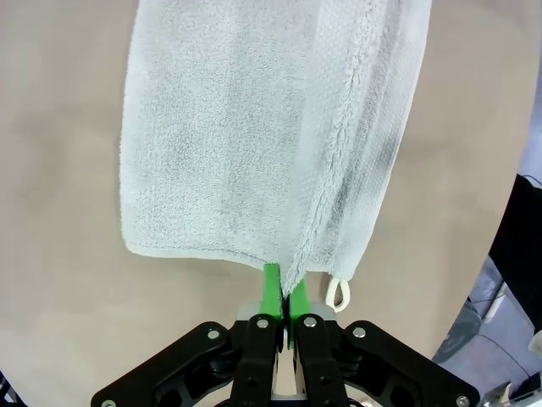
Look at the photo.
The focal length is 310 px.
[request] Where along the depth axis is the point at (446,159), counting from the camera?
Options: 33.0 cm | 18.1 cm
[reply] 18.1 cm
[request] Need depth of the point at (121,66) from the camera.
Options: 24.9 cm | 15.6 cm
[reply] 15.6 cm
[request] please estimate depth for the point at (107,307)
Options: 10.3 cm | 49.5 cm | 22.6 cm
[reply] 22.6 cm
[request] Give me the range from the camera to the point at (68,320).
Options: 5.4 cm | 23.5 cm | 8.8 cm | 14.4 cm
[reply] 23.5 cm
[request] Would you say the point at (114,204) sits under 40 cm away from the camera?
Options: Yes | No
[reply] Yes
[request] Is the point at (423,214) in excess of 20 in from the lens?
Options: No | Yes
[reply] No
